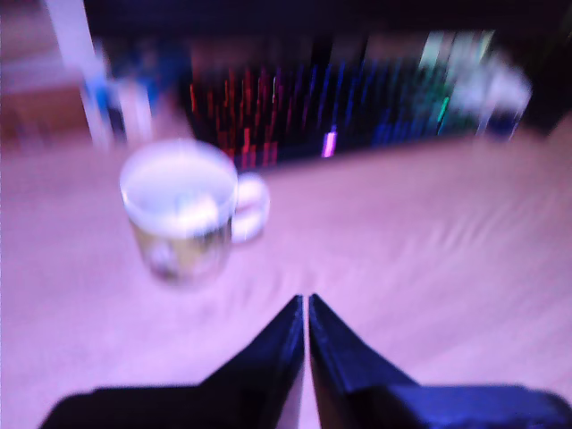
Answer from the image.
distance between the point at column 294, row 351 and the point at column 26, row 104 (cm) = 40.1
distance between the point at column 28, row 180 and the point at column 368, row 33 (cm) = 36.3
distance between the point at column 545, row 102 and the point at column 140, row 382 (cm) = 60.7
farther from camera (the point at column 26, row 104 vs the point at column 140, row 382) = point at column 26, row 104
larger camera distance the point at column 51, row 384 or the point at column 545, row 102 = point at column 545, row 102
the point at column 28, row 180 z distance from camera (cm) = 37.7
the point at column 294, row 351 camera distance (cm) = 9.4
